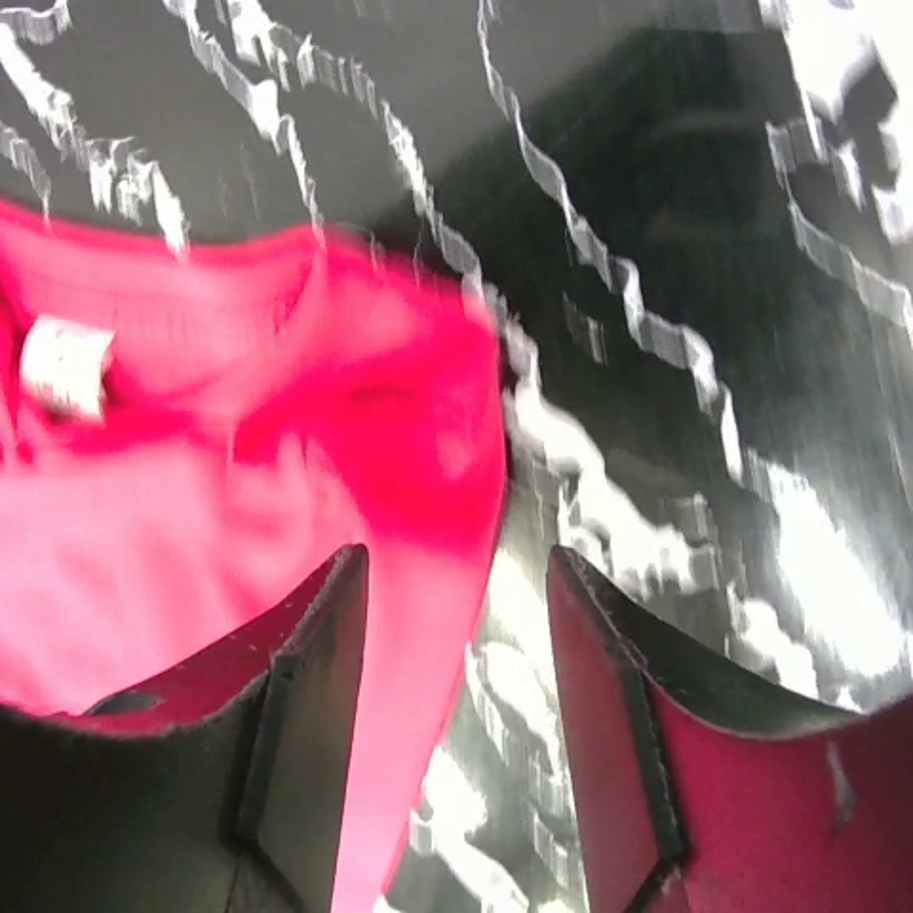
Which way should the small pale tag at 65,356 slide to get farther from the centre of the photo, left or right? Left
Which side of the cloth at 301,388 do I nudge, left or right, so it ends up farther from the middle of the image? Right
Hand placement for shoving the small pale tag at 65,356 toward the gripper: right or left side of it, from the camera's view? Left
